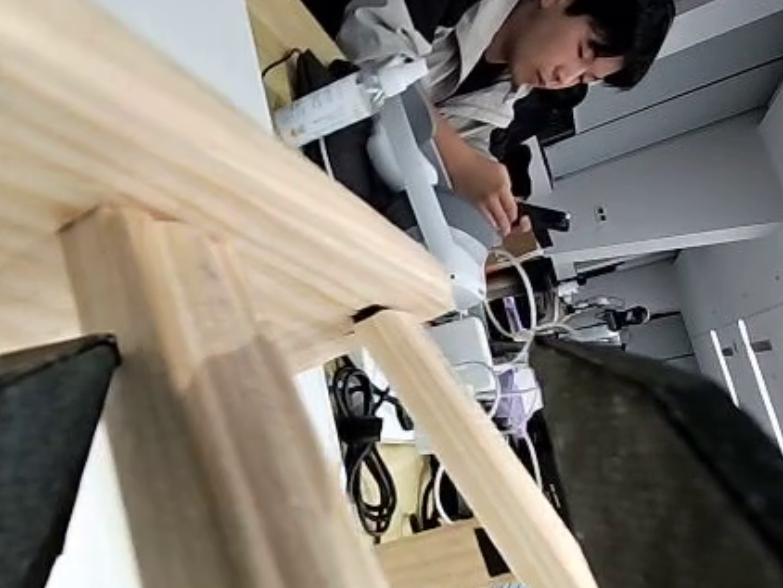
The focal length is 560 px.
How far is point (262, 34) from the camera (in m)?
0.549
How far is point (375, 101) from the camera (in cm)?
49.6
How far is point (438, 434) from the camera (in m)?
0.196
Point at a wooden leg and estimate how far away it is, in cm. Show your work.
Pixel: (537, 544)
Edge pixels: (491, 535), (545, 499)
Apparent size = √((545 - 491)² + (535 - 499)²) = 65 px
True size ≈ 2.2 cm
Depth = focal length × true size / apparent size = 560 × 2.2 / 65 = 19.0 cm
